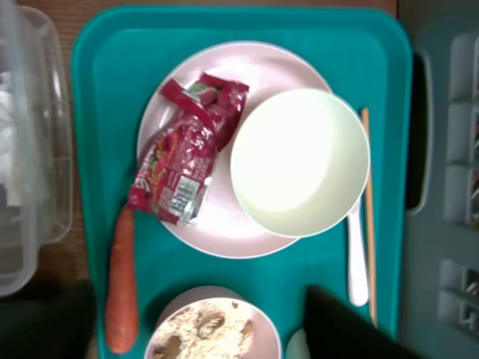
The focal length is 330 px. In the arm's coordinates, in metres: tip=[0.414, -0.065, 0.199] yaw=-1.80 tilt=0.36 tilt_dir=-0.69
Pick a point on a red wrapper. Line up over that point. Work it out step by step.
Red wrapper: at (167, 190)
Where the gripper would land: (164, 193)
Offset right in the picture: about 0.003 m
Offset up in the picture: about 0.001 m
Picture right, in the arm's axes = (cos(yaw), sin(yaw)) = (cos(-1.80), sin(-1.80)) = (-0.227, -0.974)
Picture up, in the arm's axes = (-sin(yaw), cos(yaw)) = (0.974, -0.227)
Move = offset right * picture right + offset up * picture up = 0.003 * (-0.227, -0.974) + 0.001 * (0.974, -0.227) = (0.000, -0.003) m
Target = tip + move = (0.414, -0.065) + (0.000, -0.003) = (0.414, -0.068) m
Length of the move = sqrt(0.000^2 + (-0.003)^2) = 0.003 m
Already lined up (within 0.02 m)? 0.003 < 0.02, so yes
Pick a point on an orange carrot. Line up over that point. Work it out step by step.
Orange carrot: at (123, 312)
Where the gripper would land: (164, 193)
Offset right in the picture: about -0.035 m
Offset up in the picture: about -0.106 m
Picture right, in the arm's axes = (cos(yaw), sin(yaw)) = (cos(-1.80), sin(-1.80)) = (-0.227, -0.974)
Picture up, in the arm's axes = (-sin(yaw), cos(yaw)) = (0.974, -0.227)
Move = offset right * picture right + offset up * picture up = -0.035 * (-0.227, -0.974) + (-0.106) * (0.974, -0.227) = (-0.095, 0.058) m
Target = tip + move = (0.414, -0.065) + (-0.095, 0.058) = (0.319, -0.007) m
Length of the move = sqrt((-0.095)^2 + 0.058^2) = 0.111 m
Already lined up (within 0.02 m)? 0.111 >= 0.02, so no
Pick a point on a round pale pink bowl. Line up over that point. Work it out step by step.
Round pale pink bowl: at (187, 298)
Where the gripper would land: (164, 193)
Offset right in the picture: about 0.021 m
Offset up in the picture: about -0.098 m
Picture right, in the arm's axes = (cos(yaw), sin(yaw)) = (cos(-1.80), sin(-1.80)) = (-0.227, -0.974)
Picture up, in the arm's axes = (-sin(yaw), cos(yaw)) = (0.974, -0.227)
Move = offset right * picture right + offset up * picture up = 0.021 * (-0.227, -0.974) + (-0.098) * (0.974, -0.227) = (-0.100, 0.002) m
Target = tip + move = (0.414, -0.065) + (-0.100, 0.002) = (0.314, -0.063) m
Length of the move = sqrt((-0.100)^2 + 0.002^2) = 0.100 m
Already lined up (within 0.02 m)? 0.100 >= 0.02, so no
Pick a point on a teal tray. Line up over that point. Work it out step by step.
Teal tray: at (136, 40)
Where the gripper would land: (164, 193)
Offset right in the picture: about -0.022 m
Offset up in the picture: about 0.123 m
Picture right, in the arm's axes = (cos(yaw), sin(yaw)) = (cos(-1.80), sin(-1.80)) = (-0.227, -0.974)
Picture up, in the arm's axes = (-sin(yaw), cos(yaw)) = (0.974, -0.227)
Move = offset right * picture right + offset up * picture up = -0.022 * (-0.227, -0.974) + 0.123 * (0.974, -0.227) = (0.125, -0.006) m
Target = tip + move = (0.414, -0.065) + (0.125, -0.006) = (0.539, -0.071) m
Length of the move = sqrt(0.125^2 + (-0.006)^2) = 0.125 m
Already lined up (within 0.02 m)? 0.125 >= 0.02, so no
